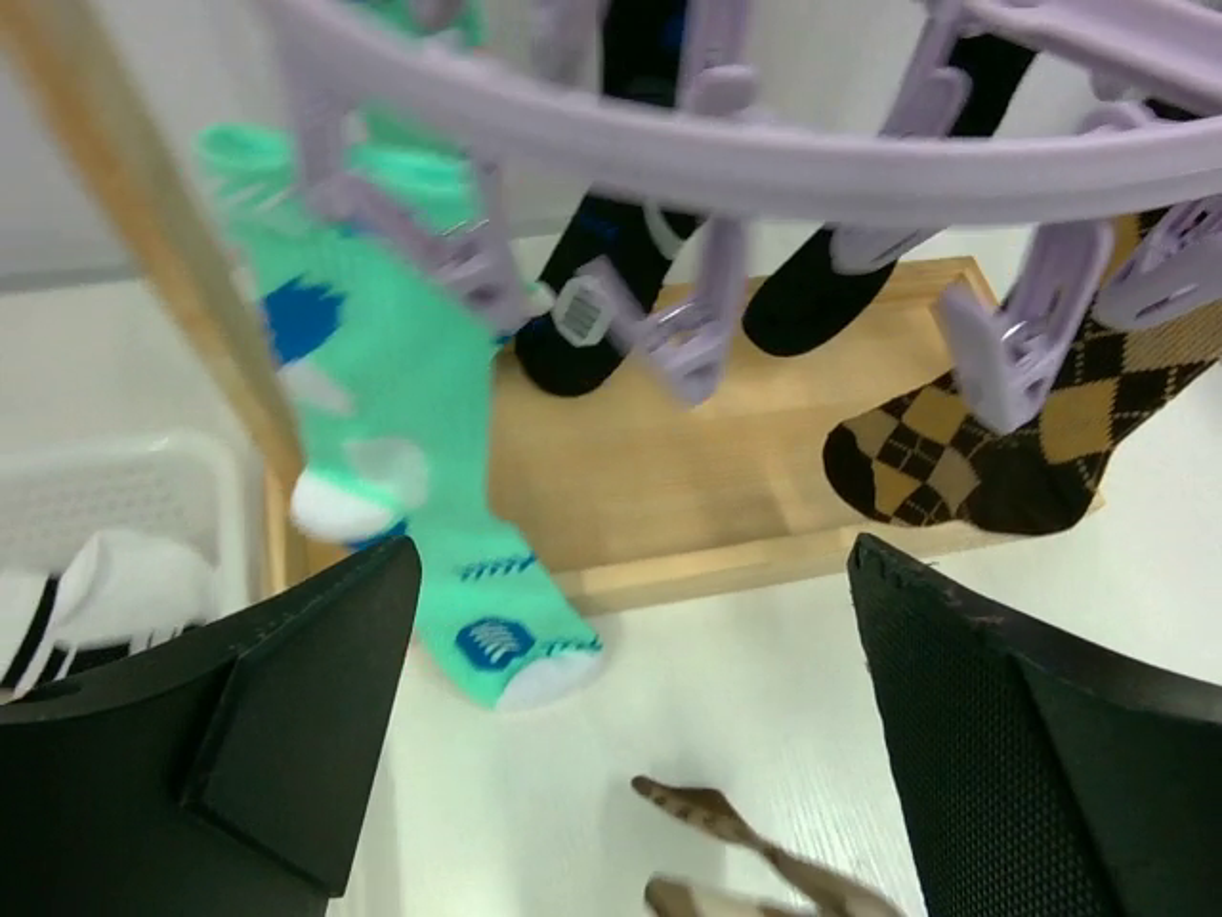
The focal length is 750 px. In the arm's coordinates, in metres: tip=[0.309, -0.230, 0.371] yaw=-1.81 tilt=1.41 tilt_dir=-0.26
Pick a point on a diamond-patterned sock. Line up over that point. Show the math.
Diamond-patterned sock: at (909, 463)
Going straight down, the gripper lands at: (567, 789)
Error right in the image ≈ 0.168 m
Error up in the image ≈ 0.139 m
Image right, in the arm's axes = (cos(yaw), sin(yaw)) = (cos(-1.81), sin(-1.81)) = (-0.237, -0.972)
Image up, in the arm's axes = (-sin(yaw), cos(yaw)) = (0.972, -0.237)
Move = error right × image right + error up × image up = 0.168 × (-0.237, -0.972) + 0.139 × (0.972, -0.237) = (0.095, -0.196) m
Target = tip + move = (0.309, -0.230) + (0.095, -0.196) = (0.404, -0.426) m
Distance to move = √(0.095² + (-0.196)²) = 0.218 m
Lined up already (within 0.02 m)? 0.218 ≥ 0.02, so no
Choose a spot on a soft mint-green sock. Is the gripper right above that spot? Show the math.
Soft mint-green sock: at (384, 358)
Going straight down, the gripper lands at: (567, 789)
Error right in the image ≈ -0.084 m
Error up in the image ≈ 0.121 m
Image right, in the arm's axes = (cos(yaw), sin(yaw)) = (cos(-1.81), sin(-1.81)) = (-0.237, -0.972)
Image up, in the arm's axes = (-sin(yaw), cos(yaw)) = (0.972, -0.237)
Move = error right × image right + error up × image up = -0.084 × (-0.237, -0.972) + 0.121 × (0.972, -0.237) = (0.138, 0.053) m
Target = tip + move = (0.309, -0.230) + (0.138, 0.053) = (0.447, -0.177) m
Distance to move = √(0.138² + 0.053²) = 0.148 m
Lined up (within 0.02 m)? 0.148 ≥ 0.02, so no
